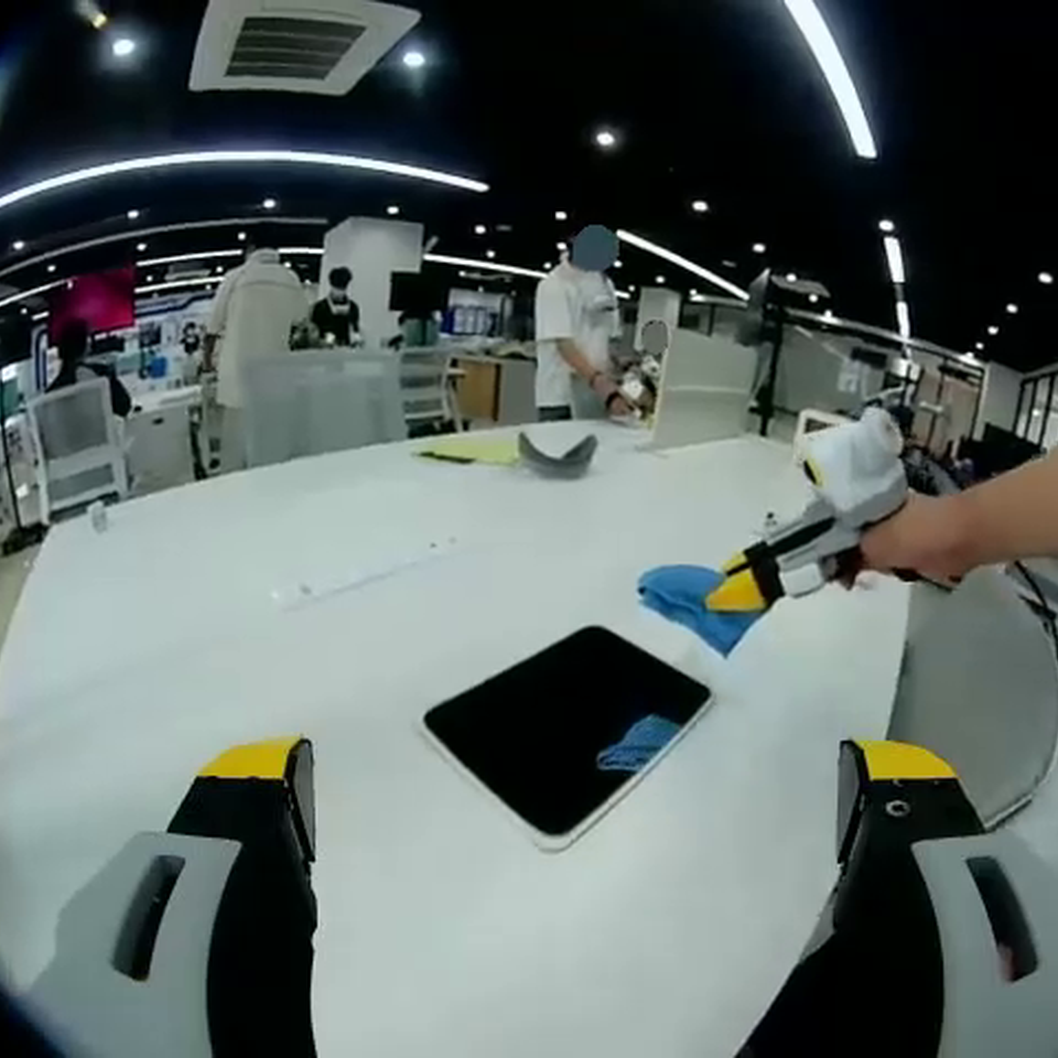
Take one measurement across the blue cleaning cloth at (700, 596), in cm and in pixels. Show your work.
Real size ≈ 5.0 cm
Edge pixels: (683, 624), (716, 572)
Apparent size = √((716 − 683)² + (624 − 572)²) = 62 px
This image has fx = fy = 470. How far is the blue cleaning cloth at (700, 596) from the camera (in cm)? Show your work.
Depth = focal length × real size ÷ apparent size = 470 × 5.0 ÷ 62 = 37.9 cm
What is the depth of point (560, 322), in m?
1.65
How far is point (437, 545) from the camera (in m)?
0.66
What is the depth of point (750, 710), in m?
0.41
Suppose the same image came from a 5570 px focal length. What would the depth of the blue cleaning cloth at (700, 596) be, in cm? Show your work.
Depth = focal length × real size ÷ apparent size = 5570 × 5.0 ÷ 62 = 449.2 cm
